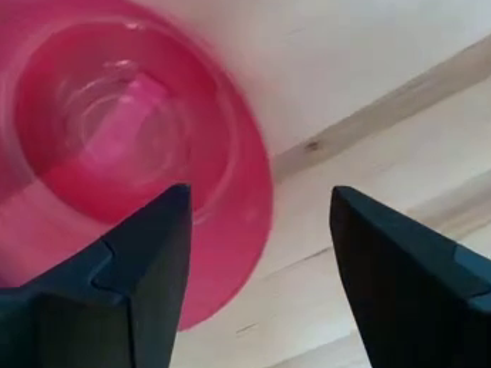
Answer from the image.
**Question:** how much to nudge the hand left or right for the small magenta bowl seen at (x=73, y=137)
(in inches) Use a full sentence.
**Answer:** The TCP must translate sideways to align with the small magenta bowl seen at (x=73, y=137), by 2.6 in to the left.

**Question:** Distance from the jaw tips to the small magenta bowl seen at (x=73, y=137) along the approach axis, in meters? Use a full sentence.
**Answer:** The small magenta bowl seen at (x=73, y=137) lies ahead of the gripper tips, along the gripper axis, by 0.072 m.

